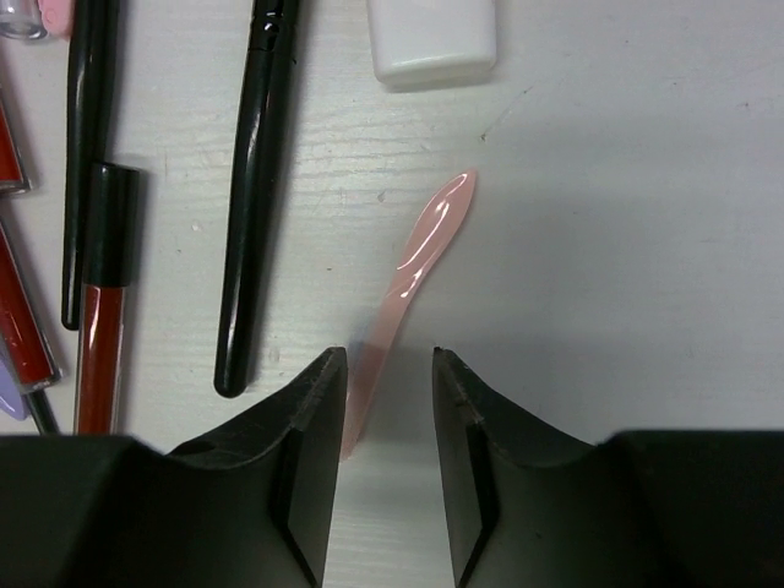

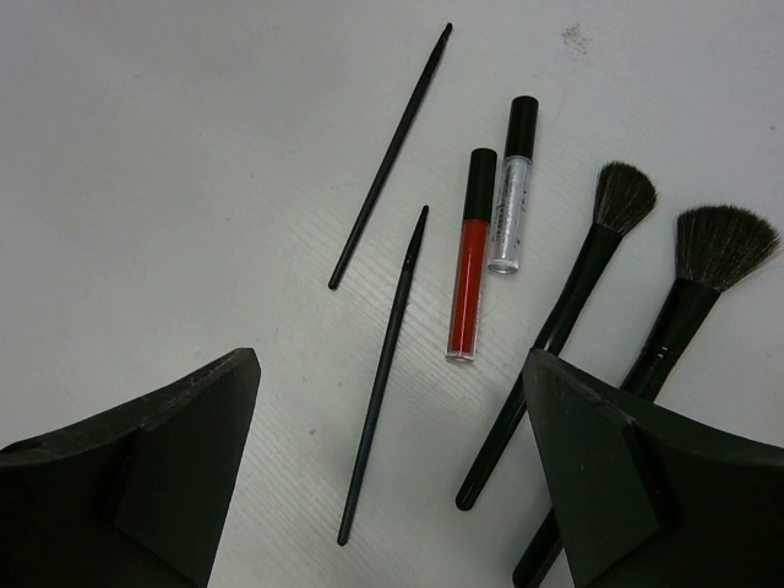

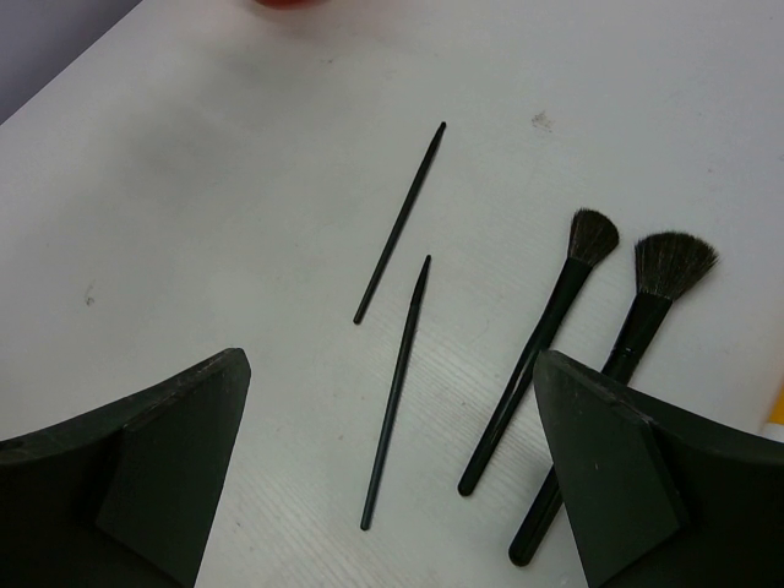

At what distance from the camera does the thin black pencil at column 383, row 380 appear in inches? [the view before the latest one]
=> 8.7 inches
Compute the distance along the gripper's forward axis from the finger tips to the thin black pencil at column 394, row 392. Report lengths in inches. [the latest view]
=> 2.1 inches
